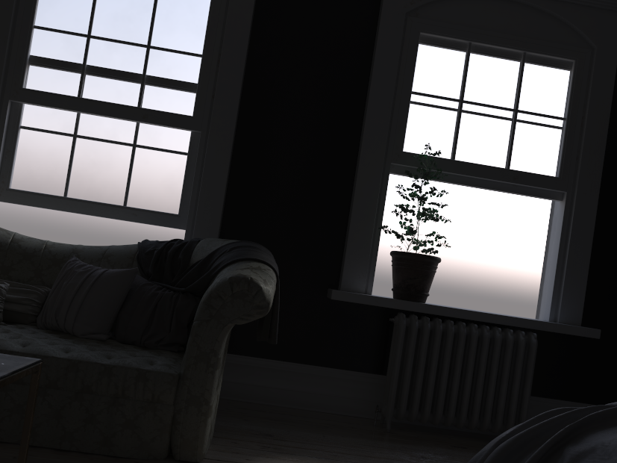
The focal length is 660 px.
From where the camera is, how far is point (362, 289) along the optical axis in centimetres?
482

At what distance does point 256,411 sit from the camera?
4560 mm

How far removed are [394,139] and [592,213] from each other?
1.60 m

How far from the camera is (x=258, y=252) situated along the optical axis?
12.2 ft

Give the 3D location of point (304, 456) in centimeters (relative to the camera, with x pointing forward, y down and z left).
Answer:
(359, 124, 2)

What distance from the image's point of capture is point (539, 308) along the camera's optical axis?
211 inches

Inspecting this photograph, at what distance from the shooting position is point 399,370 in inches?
180

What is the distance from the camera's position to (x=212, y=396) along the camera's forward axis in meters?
3.22

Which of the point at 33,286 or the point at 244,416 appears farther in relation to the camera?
the point at 244,416

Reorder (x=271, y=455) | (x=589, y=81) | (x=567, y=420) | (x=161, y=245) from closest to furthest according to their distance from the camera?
(x=567, y=420) < (x=271, y=455) < (x=161, y=245) < (x=589, y=81)

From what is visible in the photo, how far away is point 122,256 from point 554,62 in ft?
11.5

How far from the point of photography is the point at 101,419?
124 inches

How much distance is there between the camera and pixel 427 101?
499 cm

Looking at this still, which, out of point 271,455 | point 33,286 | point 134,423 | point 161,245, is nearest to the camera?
point 134,423

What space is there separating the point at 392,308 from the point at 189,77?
228 cm

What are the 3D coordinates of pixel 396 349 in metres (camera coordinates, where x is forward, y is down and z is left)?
(4.59, 0.82, -0.62)

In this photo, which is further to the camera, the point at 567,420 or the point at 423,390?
the point at 423,390

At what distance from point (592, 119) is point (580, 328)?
158 centimetres

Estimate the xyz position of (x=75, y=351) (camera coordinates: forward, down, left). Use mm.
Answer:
(3287, 597, 1161)

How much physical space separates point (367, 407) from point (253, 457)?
5.32 ft

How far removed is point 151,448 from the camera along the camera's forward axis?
315 centimetres

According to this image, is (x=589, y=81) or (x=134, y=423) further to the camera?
(x=589, y=81)

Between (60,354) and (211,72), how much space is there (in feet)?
8.05
